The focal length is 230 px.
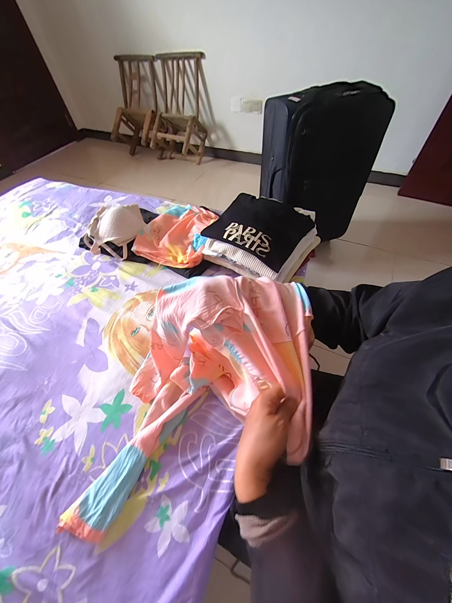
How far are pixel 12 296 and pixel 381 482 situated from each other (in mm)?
925

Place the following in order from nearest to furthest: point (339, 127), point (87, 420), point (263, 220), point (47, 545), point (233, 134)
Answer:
point (47, 545) < point (87, 420) < point (263, 220) < point (339, 127) < point (233, 134)

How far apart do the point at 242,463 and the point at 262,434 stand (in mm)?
40

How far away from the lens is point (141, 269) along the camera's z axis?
0.74 metres

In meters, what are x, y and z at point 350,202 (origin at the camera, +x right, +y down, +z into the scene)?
(0.661, -0.526, 1.243)

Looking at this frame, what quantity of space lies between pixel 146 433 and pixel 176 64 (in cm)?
236.7

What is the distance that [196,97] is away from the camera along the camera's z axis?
1.93 meters

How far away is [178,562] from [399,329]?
466mm

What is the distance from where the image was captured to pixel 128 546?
37.2 cm

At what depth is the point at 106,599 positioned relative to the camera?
1.119 ft

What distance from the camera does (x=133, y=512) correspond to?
0.39m

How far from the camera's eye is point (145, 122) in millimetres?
2115

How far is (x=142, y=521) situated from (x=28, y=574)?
173 mm

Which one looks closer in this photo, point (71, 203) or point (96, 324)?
point (96, 324)

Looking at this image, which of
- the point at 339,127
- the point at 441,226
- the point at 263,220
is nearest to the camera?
the point at 263,220

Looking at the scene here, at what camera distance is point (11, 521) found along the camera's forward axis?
0.40 metres

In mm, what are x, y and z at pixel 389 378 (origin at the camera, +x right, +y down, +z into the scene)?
(166, 78, 237)

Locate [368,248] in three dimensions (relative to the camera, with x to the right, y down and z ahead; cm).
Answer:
(88.3, -32.7, 144.6)

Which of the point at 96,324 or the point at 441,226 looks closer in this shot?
the point at 96,324

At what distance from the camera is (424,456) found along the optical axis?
18.6 cm

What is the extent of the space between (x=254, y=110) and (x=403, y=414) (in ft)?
7.33

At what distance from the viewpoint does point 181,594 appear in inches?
13.04

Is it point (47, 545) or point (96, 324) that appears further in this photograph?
point (96, 324)
